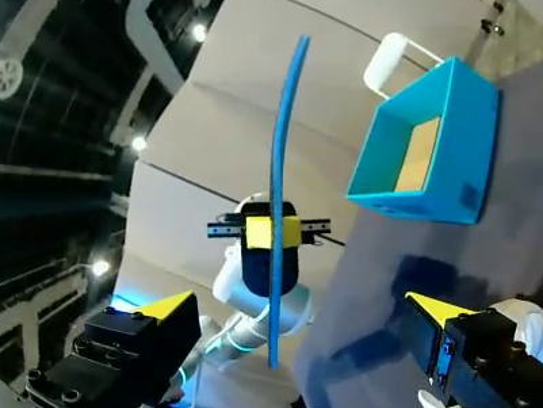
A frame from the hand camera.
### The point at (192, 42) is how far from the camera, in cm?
The depth is 504.1 cm.

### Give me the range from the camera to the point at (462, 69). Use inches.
Roughly 16.3 in from the viewpoint.

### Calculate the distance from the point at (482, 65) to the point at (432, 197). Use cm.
Approximately 197.3 cm.

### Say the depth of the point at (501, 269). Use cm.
The camera is 32.6 cm from the point at (501, 269).

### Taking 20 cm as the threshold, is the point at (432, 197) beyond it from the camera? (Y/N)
Y

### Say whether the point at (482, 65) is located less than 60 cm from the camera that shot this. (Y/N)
N

